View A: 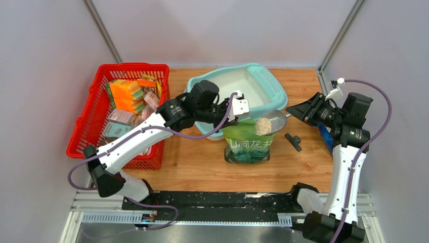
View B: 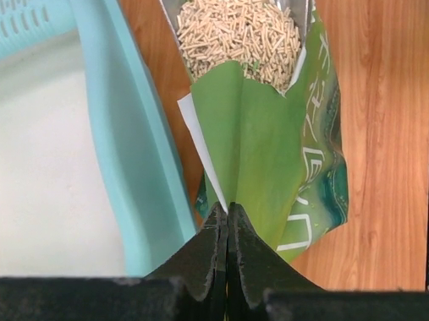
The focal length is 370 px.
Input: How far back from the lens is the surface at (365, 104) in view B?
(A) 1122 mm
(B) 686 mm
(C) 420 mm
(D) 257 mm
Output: (C)
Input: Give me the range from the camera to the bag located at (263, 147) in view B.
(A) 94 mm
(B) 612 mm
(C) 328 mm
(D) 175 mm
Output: (D)
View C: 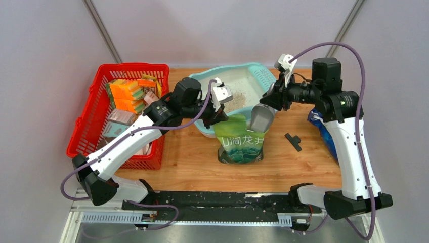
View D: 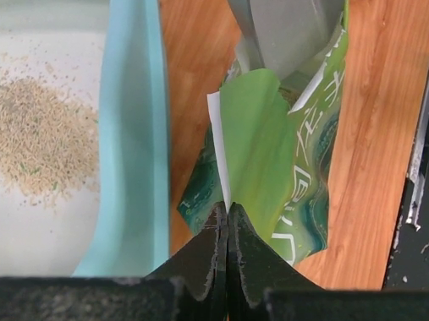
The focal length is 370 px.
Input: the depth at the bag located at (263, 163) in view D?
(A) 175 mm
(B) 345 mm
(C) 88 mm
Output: (A)
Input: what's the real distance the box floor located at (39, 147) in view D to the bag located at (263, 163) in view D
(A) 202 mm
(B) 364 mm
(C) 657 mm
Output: (B)
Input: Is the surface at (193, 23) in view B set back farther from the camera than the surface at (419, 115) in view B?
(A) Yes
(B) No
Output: (B)
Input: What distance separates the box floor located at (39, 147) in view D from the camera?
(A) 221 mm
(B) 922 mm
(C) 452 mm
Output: (C)
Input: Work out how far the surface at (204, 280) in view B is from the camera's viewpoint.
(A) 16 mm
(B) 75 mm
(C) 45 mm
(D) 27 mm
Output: (B)
